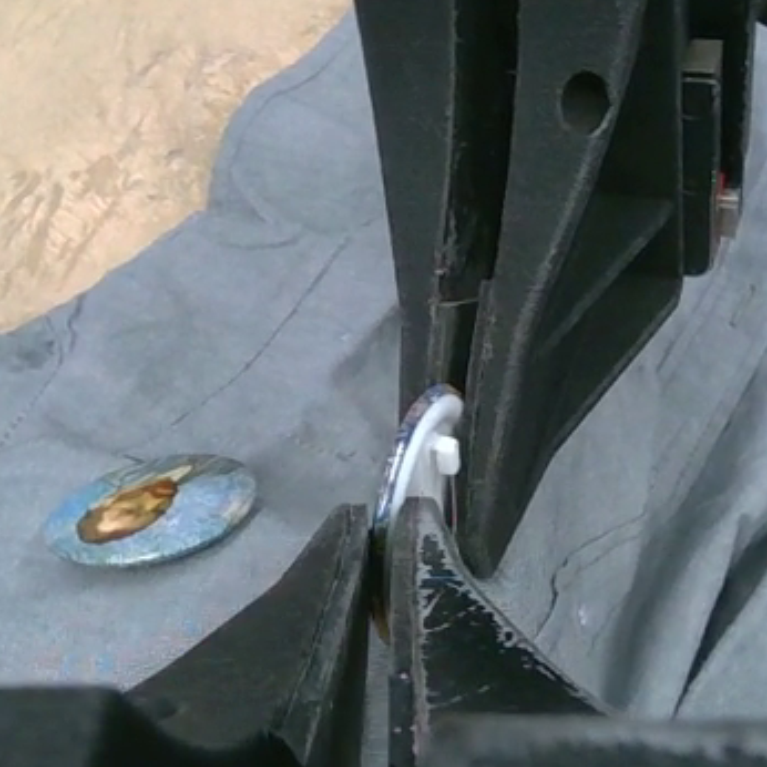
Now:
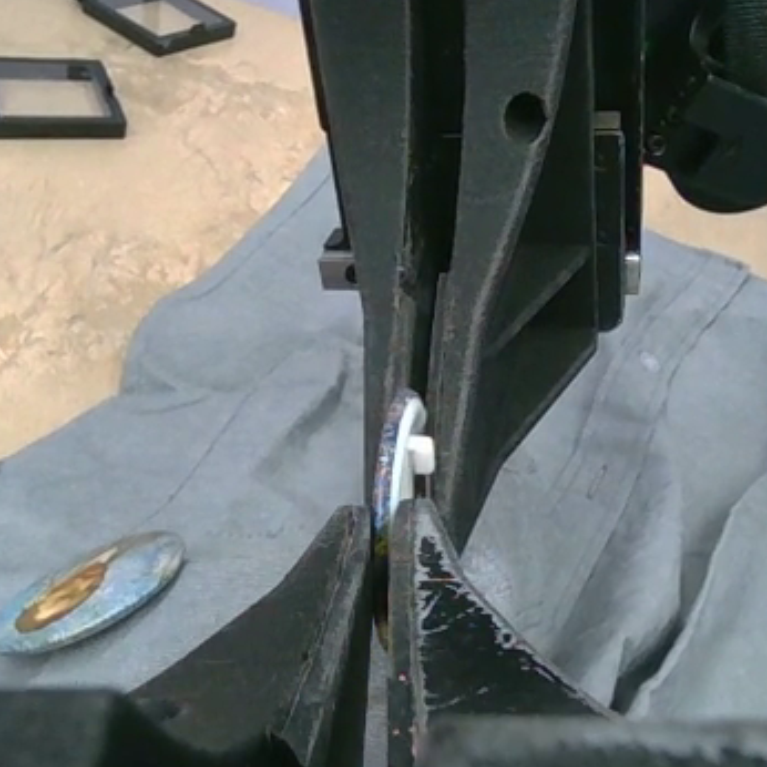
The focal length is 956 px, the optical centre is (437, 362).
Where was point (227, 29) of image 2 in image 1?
out of view
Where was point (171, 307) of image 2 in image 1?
[273, 132]
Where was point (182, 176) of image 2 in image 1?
out of view
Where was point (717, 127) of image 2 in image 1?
moved
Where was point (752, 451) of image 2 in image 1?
out of view
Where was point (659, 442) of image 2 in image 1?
out of view
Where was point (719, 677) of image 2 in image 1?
out of view
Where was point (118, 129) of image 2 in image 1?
out of view
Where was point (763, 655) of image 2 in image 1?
out of view
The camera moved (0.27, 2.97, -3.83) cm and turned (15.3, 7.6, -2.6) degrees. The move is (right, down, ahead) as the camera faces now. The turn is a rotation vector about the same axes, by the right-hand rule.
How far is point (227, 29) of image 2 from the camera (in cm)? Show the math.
In image 1: out of view, so can't triangulate
Estimated depth ≈ 61.9 cm
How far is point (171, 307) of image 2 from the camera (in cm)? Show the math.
In image 1: (273, 132)
Lens distortion: small
Without the rotation = (273, 132) rotated by (-15.3, -7.6, 2.6) degrees = (150, 379)
Parallax in y = 379 − 307 = 72 px
Pixels from centre = 379 − 362 = 17 px
Depth = (focal length × move down − pixels from centre × move ahead) / parallax = (956 × 2.97 − 17 × (-3.83)) / 72 = (2839.32 − (-65.11)) / 72 = 2904.43 / 72 = 40.3 cm
